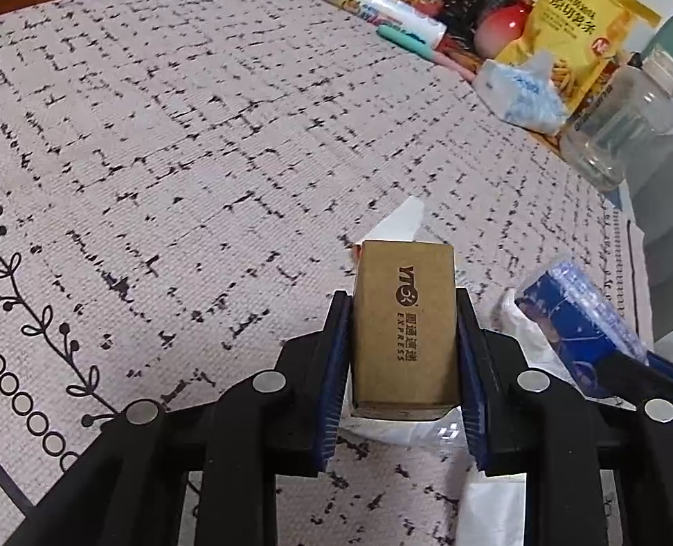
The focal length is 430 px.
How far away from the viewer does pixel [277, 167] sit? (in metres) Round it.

About 0.29 metres from the camera.

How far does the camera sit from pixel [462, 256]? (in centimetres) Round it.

I'd estimate 31 centimetres.

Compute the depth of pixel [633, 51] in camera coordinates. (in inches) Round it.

Depth: 25 inches.

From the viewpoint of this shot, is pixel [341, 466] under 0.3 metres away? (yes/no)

yes

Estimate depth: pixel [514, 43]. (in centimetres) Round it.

That's 62 centimetres.

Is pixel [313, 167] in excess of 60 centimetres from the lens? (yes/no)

no

